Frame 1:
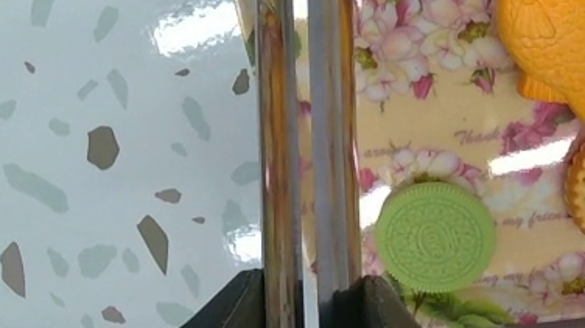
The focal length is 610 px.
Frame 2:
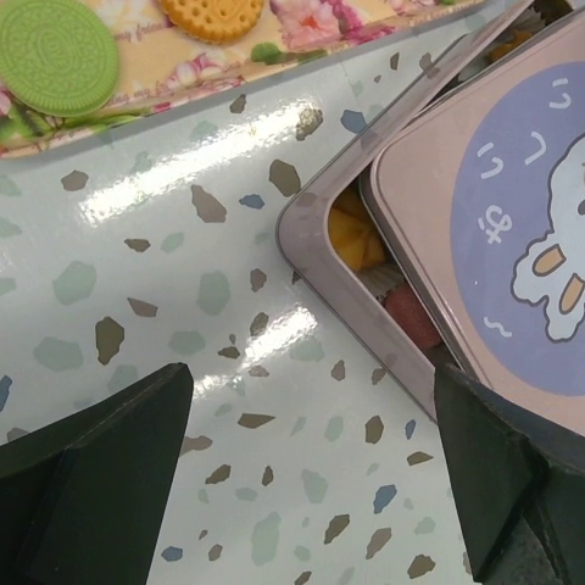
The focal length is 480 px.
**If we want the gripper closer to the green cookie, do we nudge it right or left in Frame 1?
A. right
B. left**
A

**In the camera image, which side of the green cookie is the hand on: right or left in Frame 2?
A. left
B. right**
B

